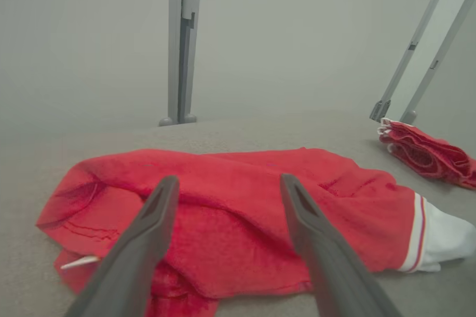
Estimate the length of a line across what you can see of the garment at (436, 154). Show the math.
Actual span ≈ 6.0 cm
Edges: (426, 177), (443, 139)
Span in the image = sqrt((443 - 426)^2 + (177 - 139)^2) = 42 px
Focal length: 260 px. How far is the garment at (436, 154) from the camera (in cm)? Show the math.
Depth = focal length * actual span / span in the image = 260 * 6.0 / 42 = 37.1 cm
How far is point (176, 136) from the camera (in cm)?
39.1
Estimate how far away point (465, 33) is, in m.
0.892
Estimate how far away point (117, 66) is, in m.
0.577
